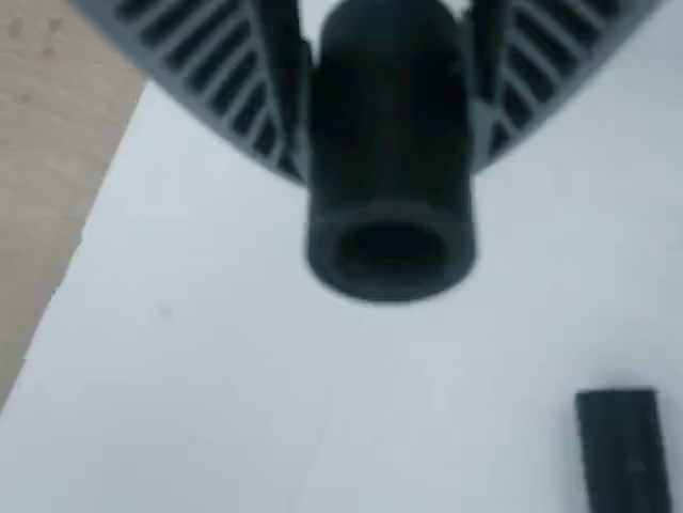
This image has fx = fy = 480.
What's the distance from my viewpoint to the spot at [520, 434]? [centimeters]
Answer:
It's 27 cm away.
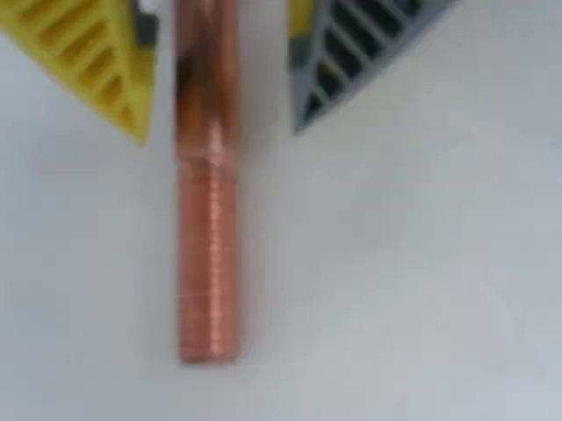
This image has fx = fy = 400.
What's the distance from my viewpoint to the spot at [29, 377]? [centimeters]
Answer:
It's 13 cm away.
